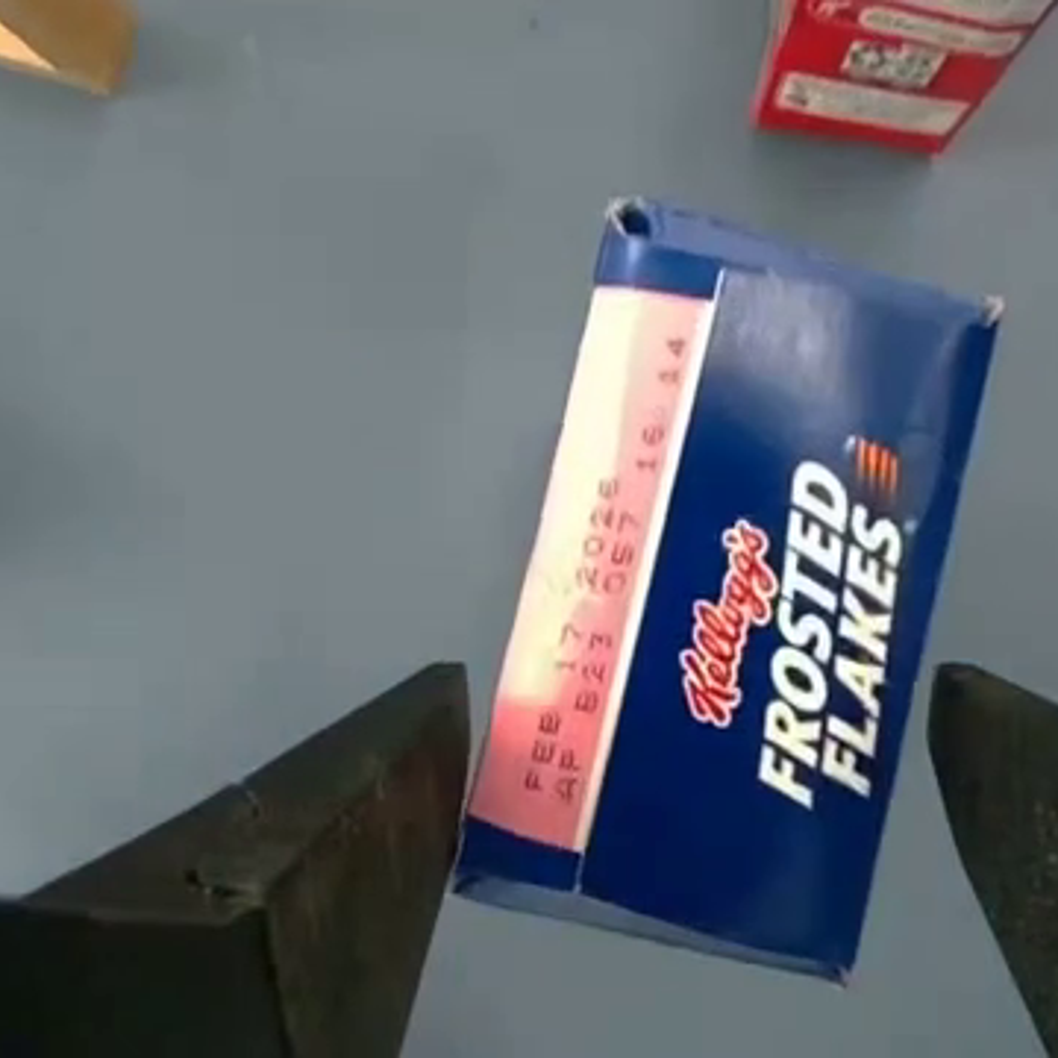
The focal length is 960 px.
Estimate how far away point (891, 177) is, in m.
0.218
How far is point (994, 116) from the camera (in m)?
0.218
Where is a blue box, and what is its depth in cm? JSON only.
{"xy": [677, 809], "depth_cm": 10.0}
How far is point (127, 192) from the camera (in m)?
0.223
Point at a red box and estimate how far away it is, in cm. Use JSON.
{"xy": [886, 69], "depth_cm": 17.4}
